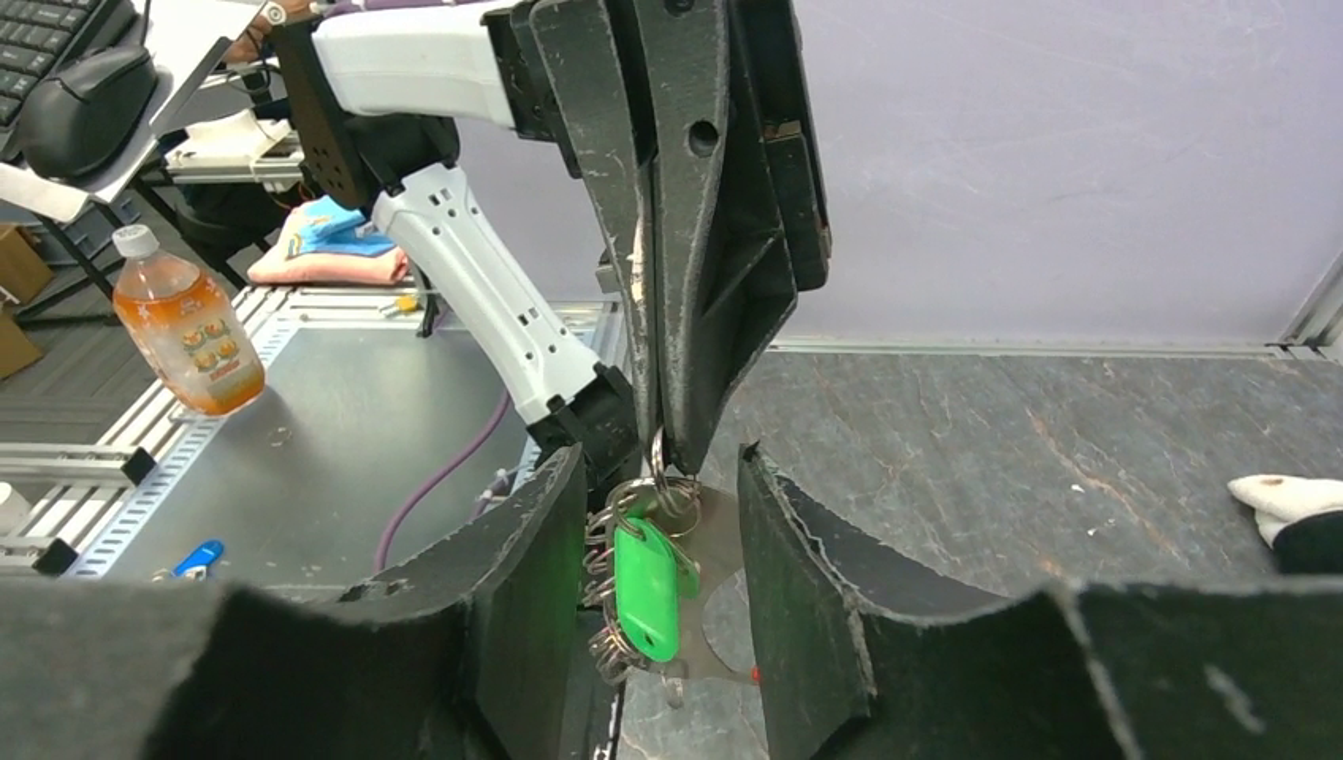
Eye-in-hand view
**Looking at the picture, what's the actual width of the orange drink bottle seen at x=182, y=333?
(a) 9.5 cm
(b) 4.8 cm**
(a)

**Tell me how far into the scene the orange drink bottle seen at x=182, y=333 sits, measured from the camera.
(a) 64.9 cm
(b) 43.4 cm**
(a)

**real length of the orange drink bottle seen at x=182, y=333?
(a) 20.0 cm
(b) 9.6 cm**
(a)

